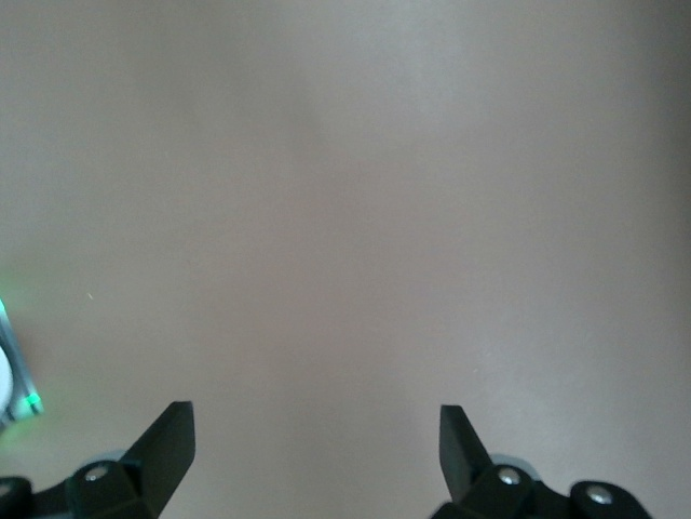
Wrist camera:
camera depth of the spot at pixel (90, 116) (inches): 19.5
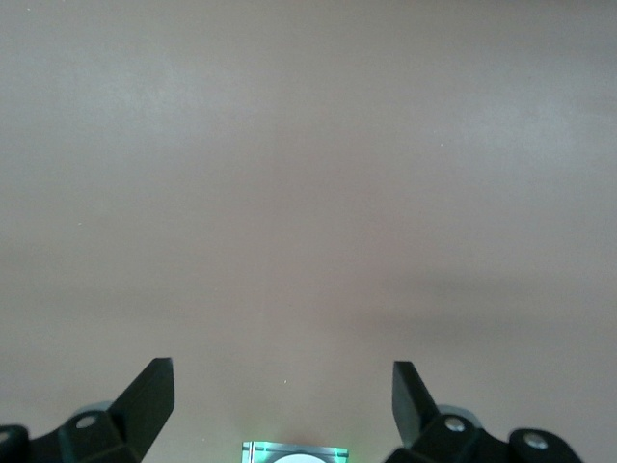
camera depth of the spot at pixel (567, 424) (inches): 26.7
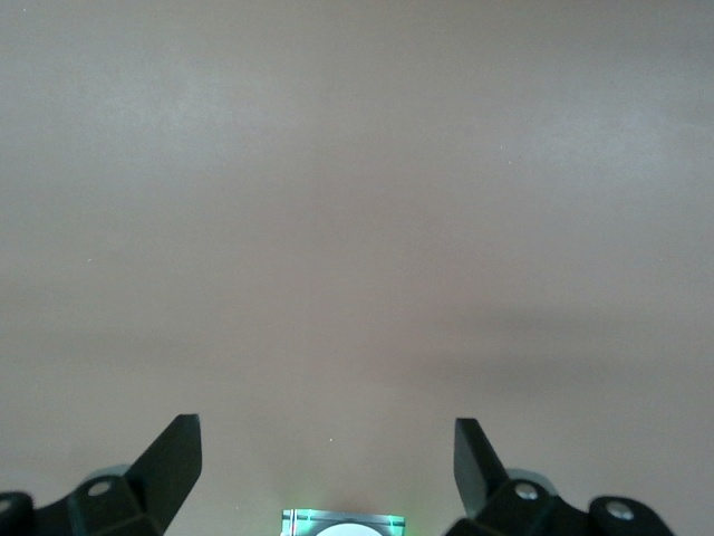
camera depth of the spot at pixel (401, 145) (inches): 22.9
